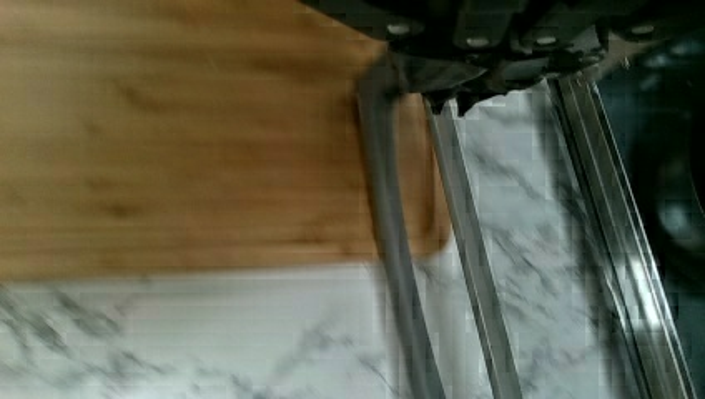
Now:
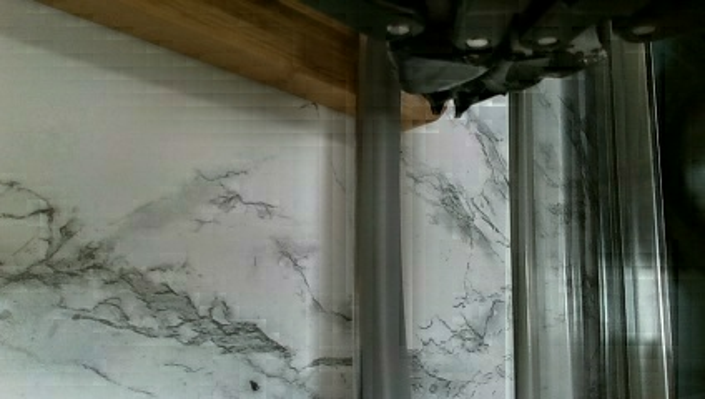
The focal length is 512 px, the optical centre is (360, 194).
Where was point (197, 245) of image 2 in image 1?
[317, 378]
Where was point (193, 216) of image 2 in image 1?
[311, 362]
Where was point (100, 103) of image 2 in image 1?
[249, 316]
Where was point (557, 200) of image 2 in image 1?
[573, 259]
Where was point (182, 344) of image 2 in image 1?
out of view
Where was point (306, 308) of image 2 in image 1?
[392, 397]
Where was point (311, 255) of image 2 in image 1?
[387, 363]
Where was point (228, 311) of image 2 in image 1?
out of view
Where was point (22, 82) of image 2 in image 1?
[211, 320]
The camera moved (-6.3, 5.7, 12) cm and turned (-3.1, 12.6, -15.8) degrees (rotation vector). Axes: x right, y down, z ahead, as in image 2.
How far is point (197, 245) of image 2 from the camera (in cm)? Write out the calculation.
Same point in image 1: (317, 378)
Lens distortion: small
With the camera's turn undone = (317, 378) rotated by (3.1, -12.6, 15.8) degrees = (155, 322)
Disparity in y = 322 − 245 = 77 px
Pixels from centre = 322 − 194 = 128 px
Depth = (focal length × move down − pixels from centre × move ahead) ÷ disparity = (512 × 5.7 − 128 × 12) ÷ 77 = (2918.4 − 1536) ÷ 77 = 1382.4 ÷ 77 = 18.0 cm
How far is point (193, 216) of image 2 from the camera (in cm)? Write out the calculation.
Same point in image 1: (311, 362)
Lens distortion: small
With the camera's turn undone = (311, 362) rotated by (3.1, -12.6, 15.8) degrees = (153, 304)
Disparity in y = 304 − 216 = 88 px
Pixels from centre = 304 − 194 = 110 px
Depth = (focal length × move down − pixels from centre × move ahead) ÷ disparity = (512 × 5.7 − 110 × 12) ÷ 88 = (2918.4 − 1320) ÷ 88 = 1598.4 ÷ 88 = 18.2 cm
